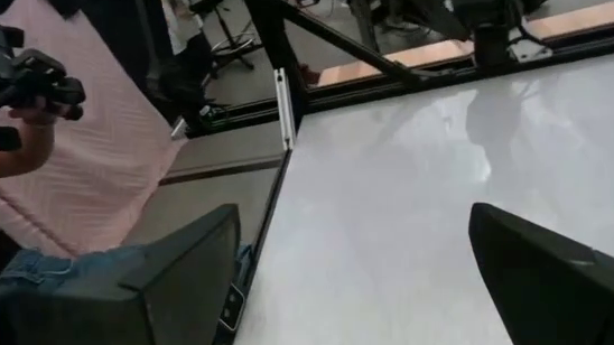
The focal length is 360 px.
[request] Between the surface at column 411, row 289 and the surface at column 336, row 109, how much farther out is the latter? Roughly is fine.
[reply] Approx. 330 mm.
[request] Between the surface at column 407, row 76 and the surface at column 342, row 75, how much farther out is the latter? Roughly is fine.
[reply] Approx. 119 mm.
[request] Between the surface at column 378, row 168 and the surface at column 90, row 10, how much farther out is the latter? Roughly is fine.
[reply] Approx. 1608 mm.
